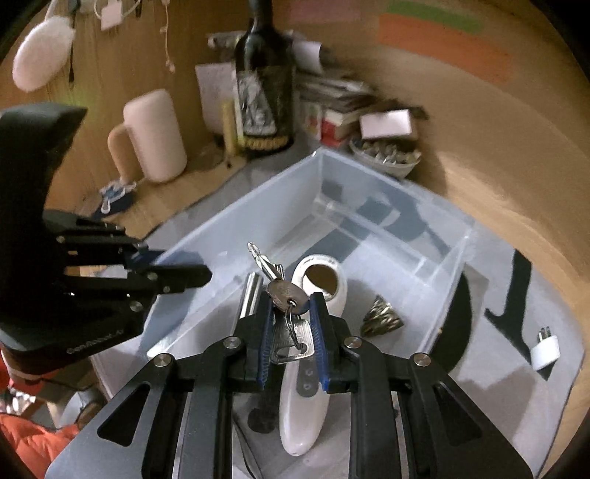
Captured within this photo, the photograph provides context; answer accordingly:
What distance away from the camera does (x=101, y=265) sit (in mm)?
116

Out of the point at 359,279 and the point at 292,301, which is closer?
the point at 292,301

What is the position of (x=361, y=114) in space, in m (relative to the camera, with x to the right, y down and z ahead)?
(0.104, -0.187, 0.278)

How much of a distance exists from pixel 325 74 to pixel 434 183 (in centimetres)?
24.6

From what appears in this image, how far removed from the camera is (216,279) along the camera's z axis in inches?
7.64

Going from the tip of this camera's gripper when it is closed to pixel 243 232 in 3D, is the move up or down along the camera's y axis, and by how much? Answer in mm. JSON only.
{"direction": "up", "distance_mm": 47}

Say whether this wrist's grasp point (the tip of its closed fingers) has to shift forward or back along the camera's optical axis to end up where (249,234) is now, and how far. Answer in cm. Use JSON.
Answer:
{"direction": "forward", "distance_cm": 6.5}

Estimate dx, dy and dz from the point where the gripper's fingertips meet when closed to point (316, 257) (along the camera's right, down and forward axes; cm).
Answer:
(2.0, -2.7, 4.5)

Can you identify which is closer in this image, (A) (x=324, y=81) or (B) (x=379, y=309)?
(B) (x=379, y=309)

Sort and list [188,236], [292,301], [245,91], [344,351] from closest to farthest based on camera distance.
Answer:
[344,351] < [292,301] < [188,236] < [245,91]

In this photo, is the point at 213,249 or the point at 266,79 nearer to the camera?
the point at 213,249

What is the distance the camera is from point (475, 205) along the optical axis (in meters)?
0.277

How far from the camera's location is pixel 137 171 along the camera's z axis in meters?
0.314

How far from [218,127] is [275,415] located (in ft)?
1.471

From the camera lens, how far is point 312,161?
206mm

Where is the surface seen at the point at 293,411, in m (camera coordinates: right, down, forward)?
(0.002, 0.109, 0.120)

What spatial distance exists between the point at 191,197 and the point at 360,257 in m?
0.247

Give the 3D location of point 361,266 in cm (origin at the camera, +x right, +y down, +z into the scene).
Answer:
(7.0, 2.1, 21.4)

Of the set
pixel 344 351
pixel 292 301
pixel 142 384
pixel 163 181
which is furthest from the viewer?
pixel 163 181

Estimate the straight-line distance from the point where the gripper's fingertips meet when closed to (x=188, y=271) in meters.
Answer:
0.071

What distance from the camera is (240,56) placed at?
202 millimetres

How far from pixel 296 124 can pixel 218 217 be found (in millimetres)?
224

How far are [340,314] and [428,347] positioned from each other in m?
0.069

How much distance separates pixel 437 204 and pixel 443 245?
13.1cm

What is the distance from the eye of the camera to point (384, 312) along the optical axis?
0.504 ft

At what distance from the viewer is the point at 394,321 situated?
0.489 feet

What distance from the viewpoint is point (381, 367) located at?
6.2 centimetres
